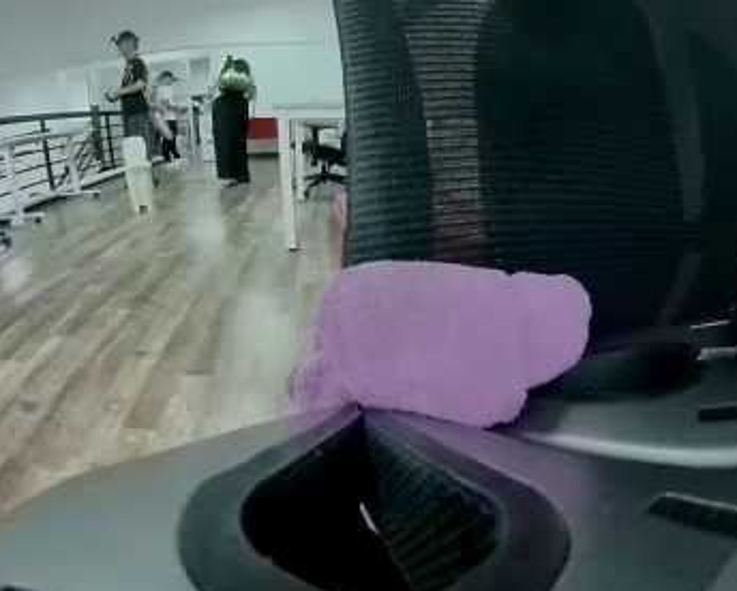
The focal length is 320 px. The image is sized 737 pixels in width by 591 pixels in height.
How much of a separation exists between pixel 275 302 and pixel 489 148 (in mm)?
1331

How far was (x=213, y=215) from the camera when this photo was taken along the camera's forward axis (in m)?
2.44

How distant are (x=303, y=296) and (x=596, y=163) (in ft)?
4.46

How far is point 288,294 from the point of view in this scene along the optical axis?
1456 millimetres

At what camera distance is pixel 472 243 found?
14.0 cm

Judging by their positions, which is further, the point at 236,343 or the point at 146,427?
the point at 236,343

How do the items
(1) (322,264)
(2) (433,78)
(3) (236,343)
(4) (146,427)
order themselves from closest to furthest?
(2) (433,78) → (4) (146,427) → (3) (236,343) → (1) (322,264)

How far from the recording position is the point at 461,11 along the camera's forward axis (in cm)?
12.8

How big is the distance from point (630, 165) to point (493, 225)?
98mm

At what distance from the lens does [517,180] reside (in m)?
0.14

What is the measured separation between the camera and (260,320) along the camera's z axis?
4.147 feet

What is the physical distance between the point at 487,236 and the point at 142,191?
3250mm

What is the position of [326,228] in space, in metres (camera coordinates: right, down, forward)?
(-0.299, -0.481, 2.263)

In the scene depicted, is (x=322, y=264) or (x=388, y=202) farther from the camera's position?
(x=322, y=264)

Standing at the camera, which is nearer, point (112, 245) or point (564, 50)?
point (564, 50)

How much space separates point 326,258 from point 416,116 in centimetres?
170.4

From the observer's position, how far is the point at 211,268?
5.356ft

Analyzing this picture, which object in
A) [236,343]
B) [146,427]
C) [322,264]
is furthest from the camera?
[322,264]

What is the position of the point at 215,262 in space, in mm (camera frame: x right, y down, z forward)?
(-860, -175, 1704)

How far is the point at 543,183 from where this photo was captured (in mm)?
142

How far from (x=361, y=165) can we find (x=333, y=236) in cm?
202.7

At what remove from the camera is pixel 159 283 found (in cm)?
145.7

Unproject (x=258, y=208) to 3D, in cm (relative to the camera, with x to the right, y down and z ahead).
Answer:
(-95.2, -73.9, 262.6)
